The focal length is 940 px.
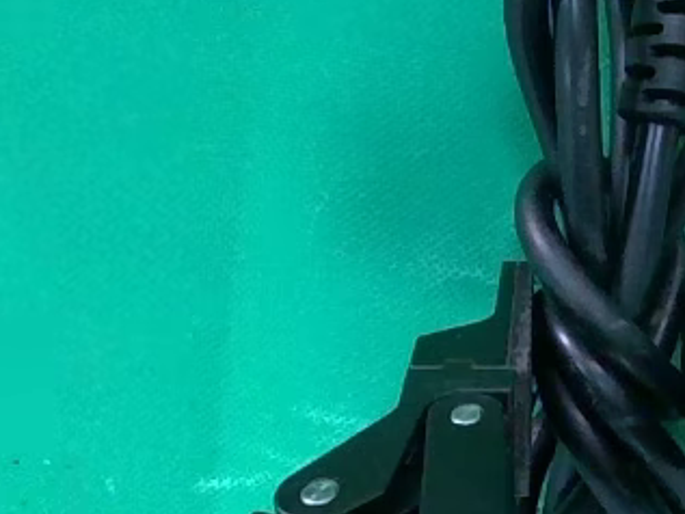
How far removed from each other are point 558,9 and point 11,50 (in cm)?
12.6

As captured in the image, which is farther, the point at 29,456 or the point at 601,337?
the point at 29,456

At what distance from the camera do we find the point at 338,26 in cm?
18.7

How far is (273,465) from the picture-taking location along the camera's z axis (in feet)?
0.677

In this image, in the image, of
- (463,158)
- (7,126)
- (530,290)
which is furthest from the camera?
(7,126)

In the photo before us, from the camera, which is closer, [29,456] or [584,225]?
[584,225]

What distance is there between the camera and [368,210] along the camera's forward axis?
0.189 meters

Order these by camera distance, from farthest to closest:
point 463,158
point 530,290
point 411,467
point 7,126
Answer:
point 7,126, point 463,158, point 530,290, point 411,467

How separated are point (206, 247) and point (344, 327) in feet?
0.110

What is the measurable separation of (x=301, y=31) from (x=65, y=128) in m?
0.057

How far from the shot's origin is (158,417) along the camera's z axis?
0.709ft

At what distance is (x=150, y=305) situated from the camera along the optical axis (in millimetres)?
213

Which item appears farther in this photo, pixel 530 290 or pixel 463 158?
pixel 463 158

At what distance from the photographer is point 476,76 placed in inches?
6.96

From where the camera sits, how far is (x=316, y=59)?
0.189 m

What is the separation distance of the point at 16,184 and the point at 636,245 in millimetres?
140

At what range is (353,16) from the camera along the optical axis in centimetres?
18.5

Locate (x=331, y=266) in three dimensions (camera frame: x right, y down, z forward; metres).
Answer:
(-0.001, 0.002, 0.194)

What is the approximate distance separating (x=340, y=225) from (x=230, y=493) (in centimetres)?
6.6

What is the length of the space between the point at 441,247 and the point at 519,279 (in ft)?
0.105

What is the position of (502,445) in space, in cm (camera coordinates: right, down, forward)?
(1.9, 2.3, 11.2)

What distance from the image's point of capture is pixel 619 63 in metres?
0.140

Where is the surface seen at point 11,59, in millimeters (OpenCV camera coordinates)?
(-66, -41, 217)
